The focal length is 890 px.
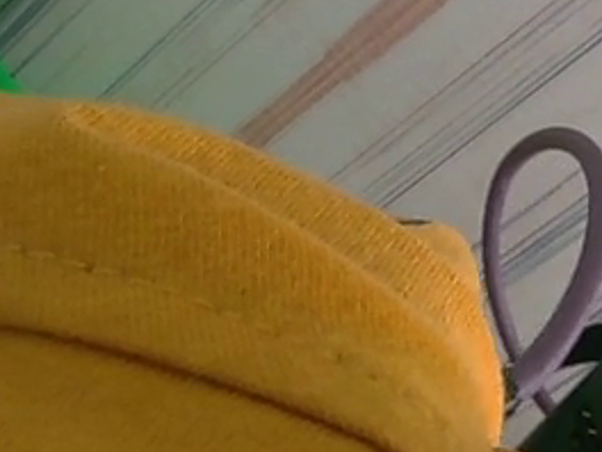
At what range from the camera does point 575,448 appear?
7.65 inches

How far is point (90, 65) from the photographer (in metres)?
0.846

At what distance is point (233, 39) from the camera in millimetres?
789

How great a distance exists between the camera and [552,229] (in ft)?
2.350

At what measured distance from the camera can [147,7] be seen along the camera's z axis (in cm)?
81.3

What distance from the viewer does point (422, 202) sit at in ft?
2.474

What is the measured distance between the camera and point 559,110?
69.5 centimetres

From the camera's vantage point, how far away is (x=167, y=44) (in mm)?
813

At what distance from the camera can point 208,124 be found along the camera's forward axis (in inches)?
32.07
